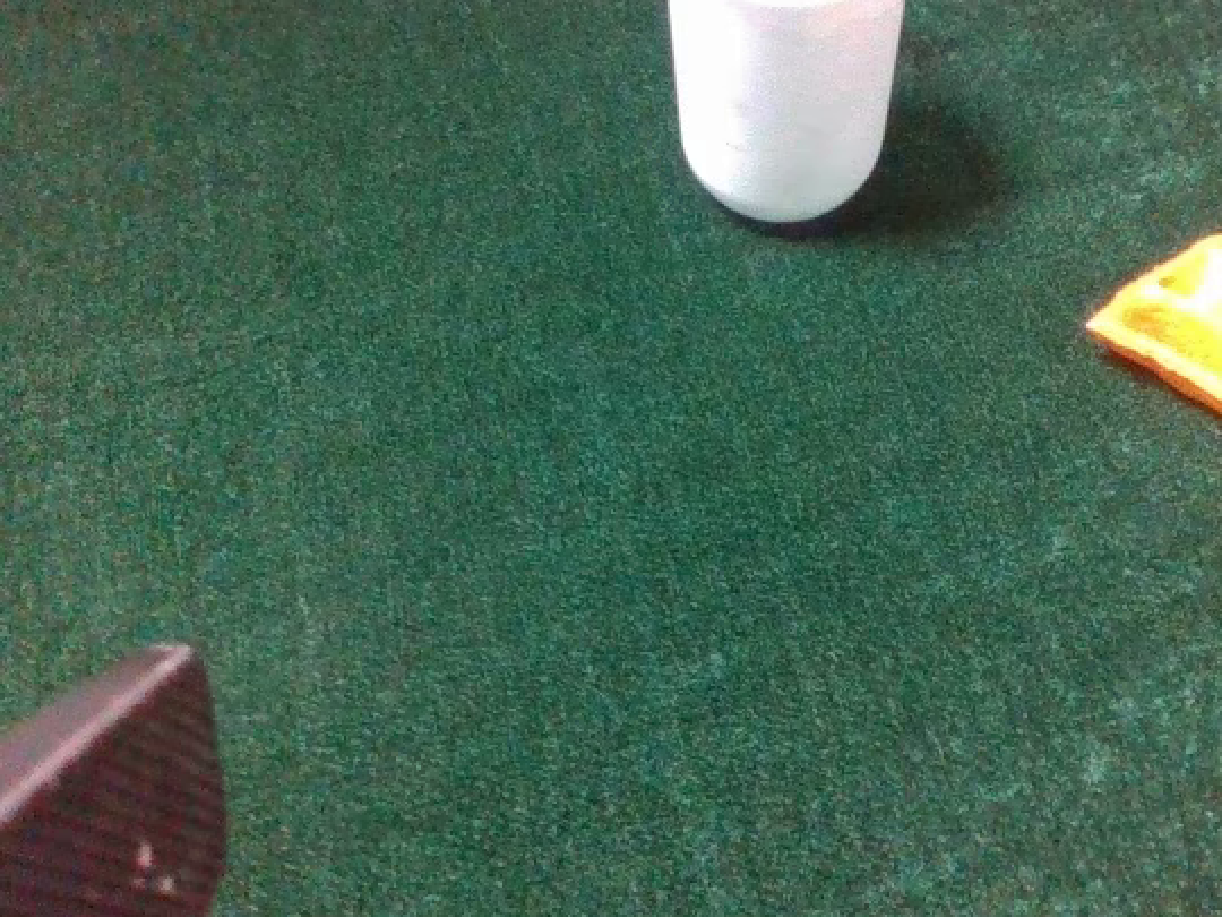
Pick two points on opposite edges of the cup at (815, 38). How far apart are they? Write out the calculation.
Actual size ~ 6.8 cm
Endpoints: (670, 38), (899, 38)
Size in pixels = 899 - 670 = 229 px
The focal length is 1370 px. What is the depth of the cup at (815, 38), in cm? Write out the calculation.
Depth = focal length * actual size / size in pixels = 1370 * 6.8 / 229 = 40.7 cm
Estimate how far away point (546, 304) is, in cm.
44.7
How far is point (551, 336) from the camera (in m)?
0.441
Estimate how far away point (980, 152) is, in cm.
48.0
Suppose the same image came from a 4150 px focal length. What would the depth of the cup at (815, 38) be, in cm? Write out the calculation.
Depth = focal length * actual size / size in pixels = 4150 * 6.8 / 229 = 123.2 cm
